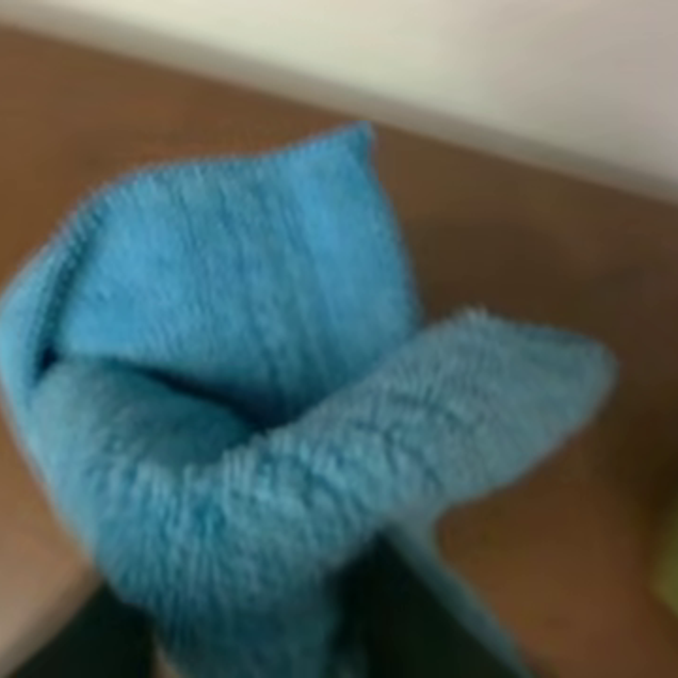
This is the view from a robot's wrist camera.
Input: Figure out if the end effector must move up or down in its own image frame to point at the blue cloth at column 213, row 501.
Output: up
